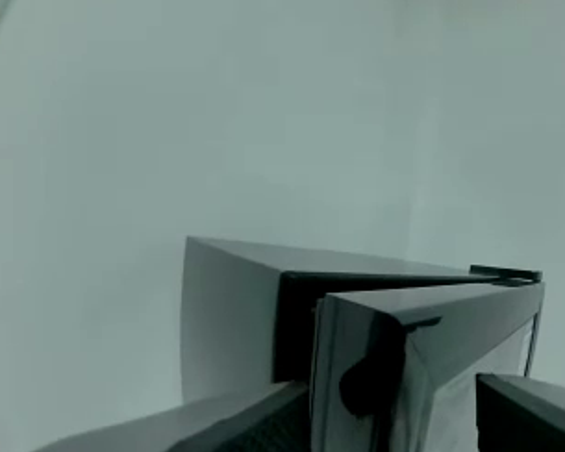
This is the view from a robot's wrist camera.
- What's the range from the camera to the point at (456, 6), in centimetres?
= 71.5
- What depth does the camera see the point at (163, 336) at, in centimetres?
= 45.1
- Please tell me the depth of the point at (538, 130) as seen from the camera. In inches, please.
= 20.7
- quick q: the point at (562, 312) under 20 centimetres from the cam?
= No.
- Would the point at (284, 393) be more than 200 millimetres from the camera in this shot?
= No.
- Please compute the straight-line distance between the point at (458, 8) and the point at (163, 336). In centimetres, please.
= 125.2
